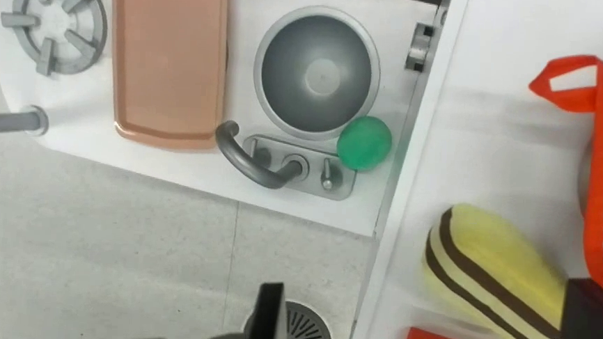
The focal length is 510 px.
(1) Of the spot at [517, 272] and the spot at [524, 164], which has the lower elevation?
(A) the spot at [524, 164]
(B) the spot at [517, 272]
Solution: (A)
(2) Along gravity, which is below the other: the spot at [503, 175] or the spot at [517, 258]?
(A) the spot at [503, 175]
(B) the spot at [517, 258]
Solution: (A)
